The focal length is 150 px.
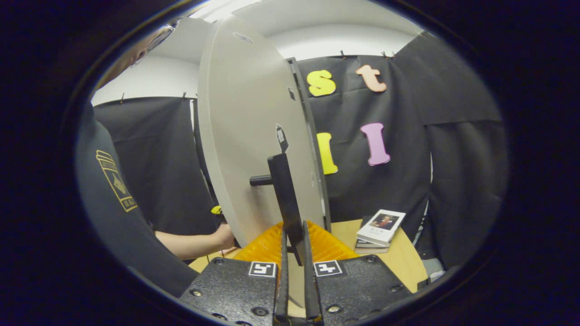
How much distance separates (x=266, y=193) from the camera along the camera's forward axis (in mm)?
166

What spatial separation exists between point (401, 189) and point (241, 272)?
977 millimetres

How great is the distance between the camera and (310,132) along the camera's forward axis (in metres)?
0.397

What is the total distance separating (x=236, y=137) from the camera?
0.134 metres

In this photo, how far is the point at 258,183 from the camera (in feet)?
0.459

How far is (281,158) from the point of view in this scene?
0.381 ft

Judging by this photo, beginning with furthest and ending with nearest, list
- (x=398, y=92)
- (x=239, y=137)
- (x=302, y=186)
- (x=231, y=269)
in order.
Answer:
(x=398, y=92), (x=302, y=186), (x=239, y=137), (x=231, y=269)

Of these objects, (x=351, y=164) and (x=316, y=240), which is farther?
(x=351, y=164)

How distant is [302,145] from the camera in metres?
0.334

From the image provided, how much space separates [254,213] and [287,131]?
7.26 inches

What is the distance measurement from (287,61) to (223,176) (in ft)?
1.622

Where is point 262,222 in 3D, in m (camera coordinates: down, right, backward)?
(0.069, -0.032, -0.147)

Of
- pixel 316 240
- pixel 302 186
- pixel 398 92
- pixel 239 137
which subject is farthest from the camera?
pixel 398 92

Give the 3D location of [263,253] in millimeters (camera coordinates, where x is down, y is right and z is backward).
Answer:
(68, -19, -82)

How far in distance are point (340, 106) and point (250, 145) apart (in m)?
0.881

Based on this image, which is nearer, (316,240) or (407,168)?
(316,240)

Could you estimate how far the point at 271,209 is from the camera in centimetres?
16.8

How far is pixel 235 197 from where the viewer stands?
0.119 m

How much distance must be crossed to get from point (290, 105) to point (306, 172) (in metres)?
0.181

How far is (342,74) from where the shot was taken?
80.4cm

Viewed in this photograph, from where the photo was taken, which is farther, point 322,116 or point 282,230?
point 322,116

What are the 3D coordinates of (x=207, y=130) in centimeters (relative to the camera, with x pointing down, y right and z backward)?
(-3.5, -7.1, -10.5)

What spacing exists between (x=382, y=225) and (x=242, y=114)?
0.648 meters
